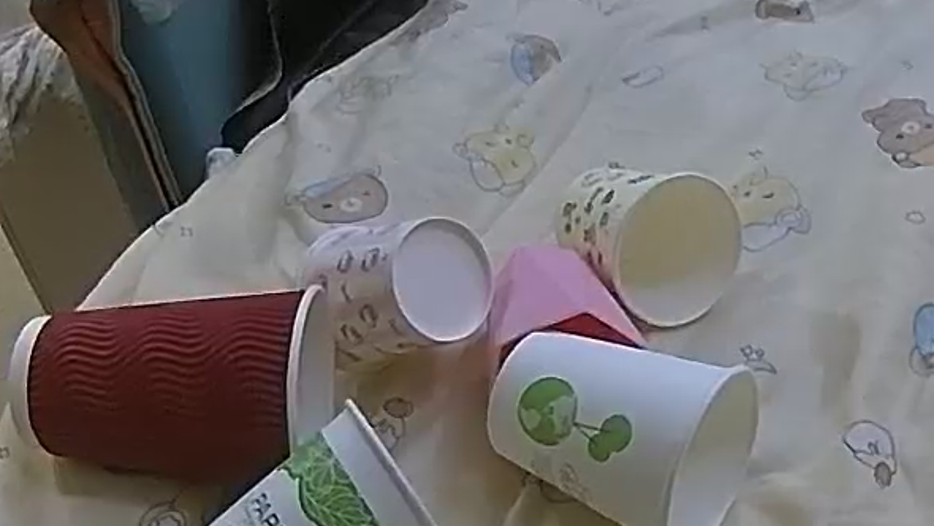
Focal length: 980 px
If the white paper cup @ column 648, row 441 and the large red ribbed cup @ column 190, row 392 were packed in a box in reverse order from how the photo shows them, which side would the large red ribbed cup @ column 190, row 392 be on, right or left?
Right.
When the white paper cup @ column 648, row 441 is pulled away from the large red ribbed cup @ column 190, row 392, which side of the white paper cup @ column 648, row 441 goes last, right or left?
Left.
